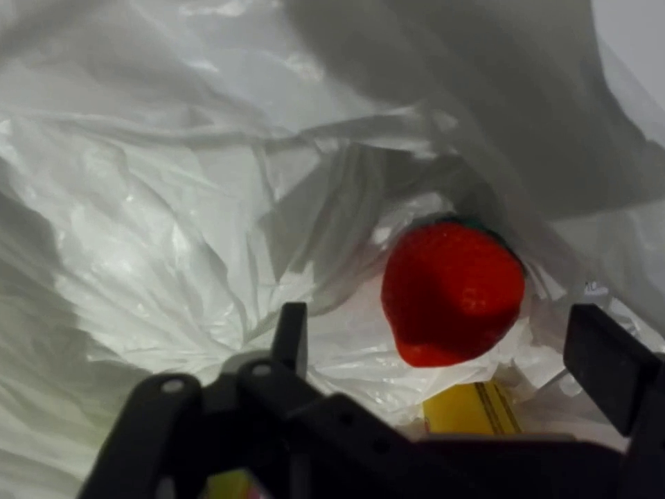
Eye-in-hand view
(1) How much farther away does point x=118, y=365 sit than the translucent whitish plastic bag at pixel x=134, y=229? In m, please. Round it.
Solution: 0.04 m
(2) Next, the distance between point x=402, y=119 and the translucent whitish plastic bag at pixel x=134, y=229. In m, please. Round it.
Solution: 0.09 m
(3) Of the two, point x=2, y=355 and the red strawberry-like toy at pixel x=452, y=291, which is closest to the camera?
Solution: the red strawberry-like toy at pixel x=452, y=291
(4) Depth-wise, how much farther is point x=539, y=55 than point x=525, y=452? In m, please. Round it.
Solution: 0.04 m
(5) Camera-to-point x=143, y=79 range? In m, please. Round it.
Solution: 0.13 m
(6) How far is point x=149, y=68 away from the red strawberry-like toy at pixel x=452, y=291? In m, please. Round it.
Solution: 0.10 m
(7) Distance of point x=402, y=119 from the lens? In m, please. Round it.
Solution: 0.15 m
